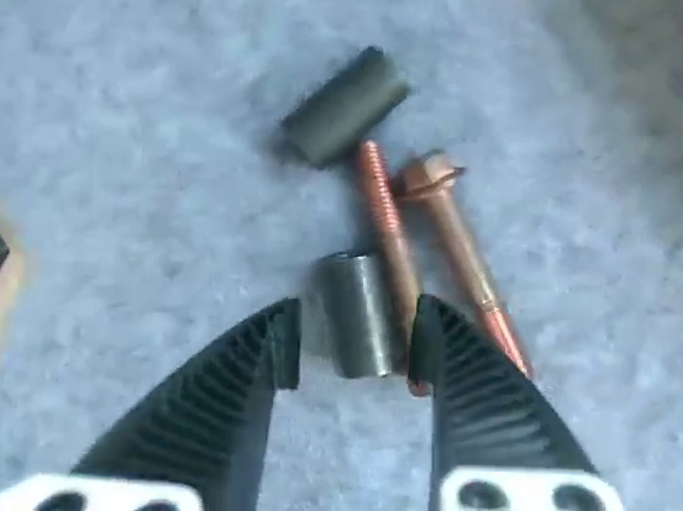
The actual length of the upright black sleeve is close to 3.6cm.
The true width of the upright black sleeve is 2.0cm.
